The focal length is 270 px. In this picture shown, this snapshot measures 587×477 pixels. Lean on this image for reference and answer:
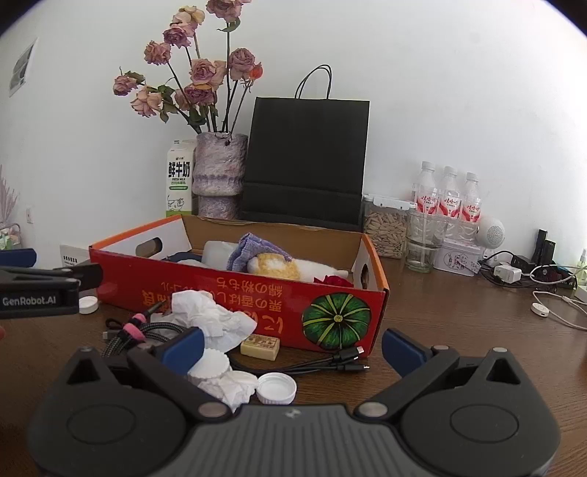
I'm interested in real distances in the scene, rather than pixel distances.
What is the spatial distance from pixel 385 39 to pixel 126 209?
0.942 meters

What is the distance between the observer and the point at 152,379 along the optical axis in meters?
0.065

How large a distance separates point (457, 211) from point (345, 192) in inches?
11.20

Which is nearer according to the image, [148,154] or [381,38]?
[381,38]

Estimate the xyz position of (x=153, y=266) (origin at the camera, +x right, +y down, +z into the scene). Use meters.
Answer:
(-0.136, 0.001, 0.240)

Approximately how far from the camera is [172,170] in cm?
60.6

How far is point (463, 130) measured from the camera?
528 millimetres

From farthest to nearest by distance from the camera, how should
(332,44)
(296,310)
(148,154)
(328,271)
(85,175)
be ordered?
(85,175), (148,154), (332,44), (328,271), (296,310)

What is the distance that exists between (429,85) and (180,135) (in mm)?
693

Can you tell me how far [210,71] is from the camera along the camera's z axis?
415 millimetres

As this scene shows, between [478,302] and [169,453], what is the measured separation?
1.546 ft

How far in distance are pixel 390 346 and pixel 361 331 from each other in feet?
0.368

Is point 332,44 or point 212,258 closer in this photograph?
point 212,258

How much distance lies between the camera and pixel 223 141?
545mm

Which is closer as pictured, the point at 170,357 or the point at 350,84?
the point at 170,357

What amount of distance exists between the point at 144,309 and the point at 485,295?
53.4cm

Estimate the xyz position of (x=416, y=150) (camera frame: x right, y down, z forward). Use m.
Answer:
(0.299, -0.280, 0.574)

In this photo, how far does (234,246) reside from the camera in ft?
1.208

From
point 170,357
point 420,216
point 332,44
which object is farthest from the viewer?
point 332,44

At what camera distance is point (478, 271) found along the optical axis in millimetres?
532

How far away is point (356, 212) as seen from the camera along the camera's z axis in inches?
21.24

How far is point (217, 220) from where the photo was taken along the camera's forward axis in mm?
458

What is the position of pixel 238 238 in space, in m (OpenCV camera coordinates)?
(-0.094, -0.045, 0.461)
